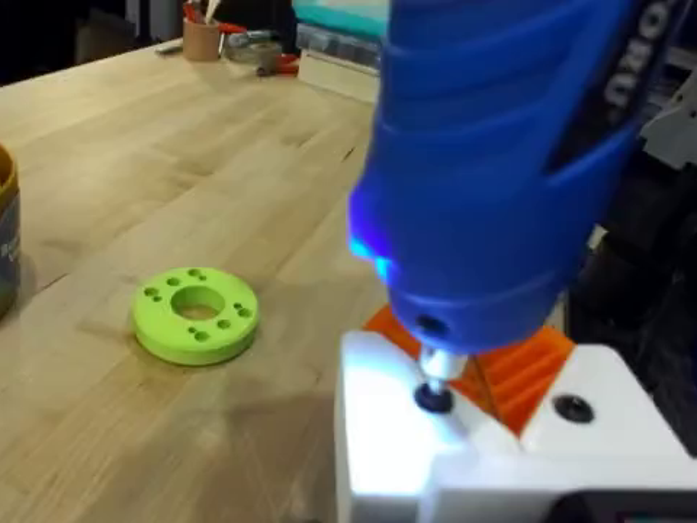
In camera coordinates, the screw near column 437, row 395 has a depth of 0.096 meters.
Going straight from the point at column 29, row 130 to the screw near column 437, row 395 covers 0.577 meters.
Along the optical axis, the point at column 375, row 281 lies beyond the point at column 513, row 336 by 0.357 meters.
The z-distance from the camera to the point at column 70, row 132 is 0.546 meters.
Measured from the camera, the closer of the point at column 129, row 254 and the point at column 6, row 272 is the point at column 6, row 272.
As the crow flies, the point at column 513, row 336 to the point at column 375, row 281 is 0.357 meters.
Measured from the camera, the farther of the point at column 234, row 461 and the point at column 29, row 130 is the point at column 29, row 130.
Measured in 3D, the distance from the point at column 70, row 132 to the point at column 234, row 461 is 0.423 meters.
